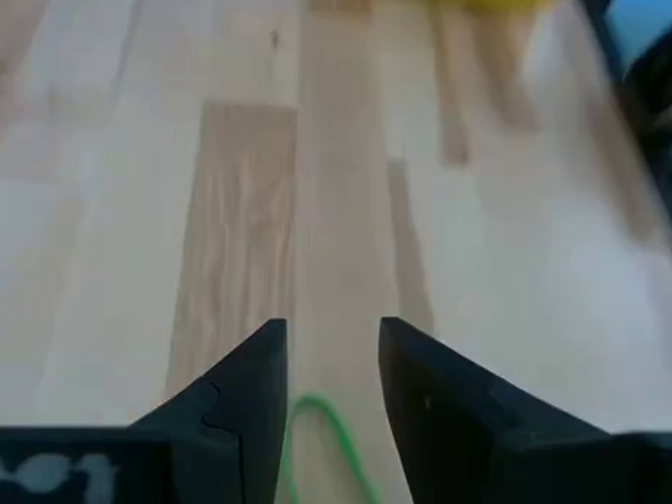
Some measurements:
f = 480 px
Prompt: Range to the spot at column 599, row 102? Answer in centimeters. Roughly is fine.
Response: 30 centimeters.

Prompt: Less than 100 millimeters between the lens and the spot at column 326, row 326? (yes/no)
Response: No.

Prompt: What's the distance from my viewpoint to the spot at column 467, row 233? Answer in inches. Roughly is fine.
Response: 9 inches.

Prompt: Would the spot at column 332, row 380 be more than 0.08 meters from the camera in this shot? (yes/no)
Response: Yes.

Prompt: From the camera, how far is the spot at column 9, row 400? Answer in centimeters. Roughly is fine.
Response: 16 centimeters.

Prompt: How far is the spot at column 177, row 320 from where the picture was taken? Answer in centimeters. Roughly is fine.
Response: 18 centimeters.

